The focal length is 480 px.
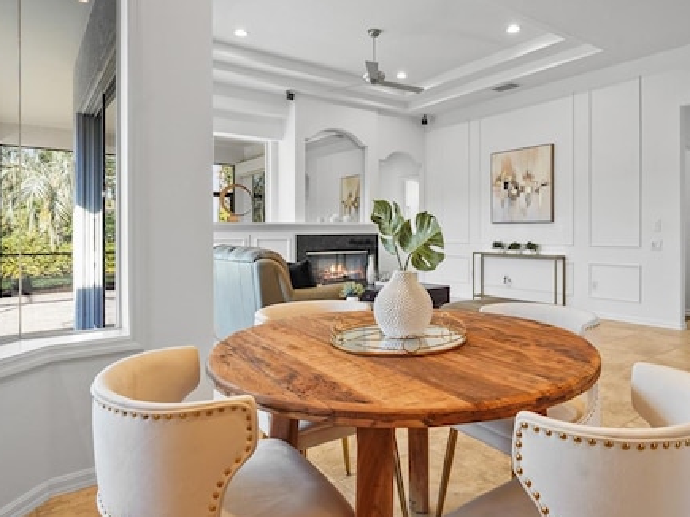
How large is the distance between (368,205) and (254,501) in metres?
6.09

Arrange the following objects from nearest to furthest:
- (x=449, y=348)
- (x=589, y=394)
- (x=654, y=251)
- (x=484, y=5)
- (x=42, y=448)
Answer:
(x=449, y=348)
(x=589, y=394)
(x=42, y=448)
(x=484, y=5)
(x=654, y=251)

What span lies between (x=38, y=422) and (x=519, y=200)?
566 cm

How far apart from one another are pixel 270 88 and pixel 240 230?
1873 mm

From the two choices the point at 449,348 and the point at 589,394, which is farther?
the point at 589,394

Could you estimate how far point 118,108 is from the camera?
2.28 m

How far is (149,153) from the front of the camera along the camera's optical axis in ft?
7.12

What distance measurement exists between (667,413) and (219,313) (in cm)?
376

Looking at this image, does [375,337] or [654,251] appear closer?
[375,337]

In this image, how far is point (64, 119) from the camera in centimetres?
237

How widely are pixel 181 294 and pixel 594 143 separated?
4.98 metres

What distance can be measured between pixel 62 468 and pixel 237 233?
169 inches

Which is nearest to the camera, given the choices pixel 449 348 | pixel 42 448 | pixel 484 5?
pixel 449 348

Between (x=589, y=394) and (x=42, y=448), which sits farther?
(x=42, y=448)

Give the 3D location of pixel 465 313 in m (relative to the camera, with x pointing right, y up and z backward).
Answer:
(0.50, -0.22, -1.91)

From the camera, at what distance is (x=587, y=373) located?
1.06 meters

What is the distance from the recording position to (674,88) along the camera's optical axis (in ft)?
14.5

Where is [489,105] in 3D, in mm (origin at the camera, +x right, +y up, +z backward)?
(2112, 2234, -6596)

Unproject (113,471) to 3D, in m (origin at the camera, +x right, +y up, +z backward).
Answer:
(-0.40, -0.37, -0.93)

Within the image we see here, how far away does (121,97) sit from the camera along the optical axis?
88.2 inches

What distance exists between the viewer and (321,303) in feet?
7.16

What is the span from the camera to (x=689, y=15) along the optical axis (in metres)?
3.64

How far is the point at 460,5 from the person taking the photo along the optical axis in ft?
13.1
